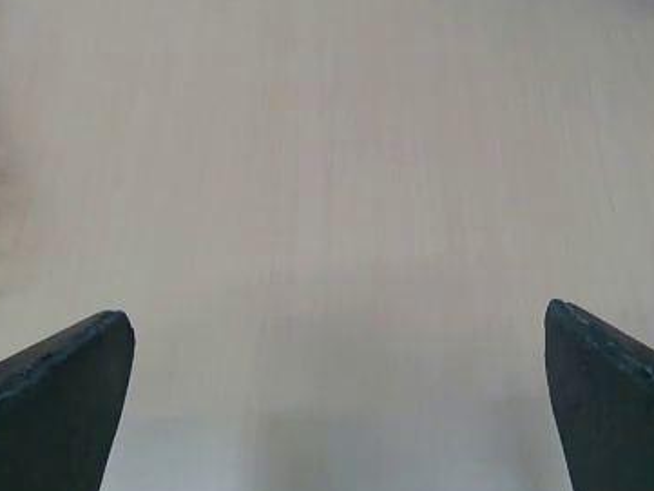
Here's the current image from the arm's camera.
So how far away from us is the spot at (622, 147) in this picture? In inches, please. I'd say 8.6 in.
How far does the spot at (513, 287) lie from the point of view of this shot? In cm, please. 20.2 cm from the camera.
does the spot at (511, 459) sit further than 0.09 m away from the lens Yes.
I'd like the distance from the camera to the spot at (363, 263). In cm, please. Looks like 21.5 cm.
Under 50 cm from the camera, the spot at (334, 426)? Yes.
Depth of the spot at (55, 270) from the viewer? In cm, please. Its depth is about 23.4 cm.
